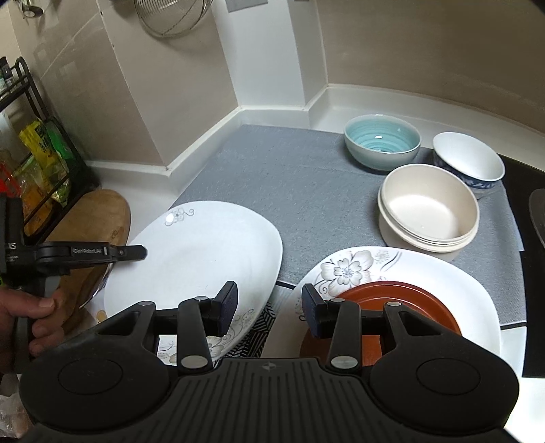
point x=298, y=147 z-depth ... 431 millimeters
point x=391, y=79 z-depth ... 434 millimeters
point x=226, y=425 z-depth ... 37 millimeters
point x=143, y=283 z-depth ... 275 millimeters
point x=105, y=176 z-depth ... 495 millimeters
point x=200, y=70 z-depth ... 374 millimeters
